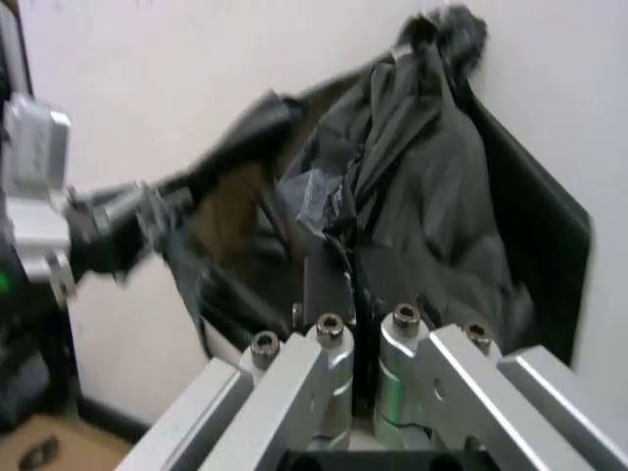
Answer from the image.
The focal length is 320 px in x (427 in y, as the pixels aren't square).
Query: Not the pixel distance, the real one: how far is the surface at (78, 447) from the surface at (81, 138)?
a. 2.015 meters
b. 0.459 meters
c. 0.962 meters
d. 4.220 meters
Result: b
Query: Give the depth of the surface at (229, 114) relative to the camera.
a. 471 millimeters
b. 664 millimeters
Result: a
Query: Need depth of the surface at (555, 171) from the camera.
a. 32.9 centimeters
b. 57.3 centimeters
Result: a
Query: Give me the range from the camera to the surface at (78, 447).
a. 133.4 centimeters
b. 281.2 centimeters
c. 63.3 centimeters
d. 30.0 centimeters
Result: c
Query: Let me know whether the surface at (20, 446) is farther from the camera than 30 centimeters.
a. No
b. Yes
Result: b
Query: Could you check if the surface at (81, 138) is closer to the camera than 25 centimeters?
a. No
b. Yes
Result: a
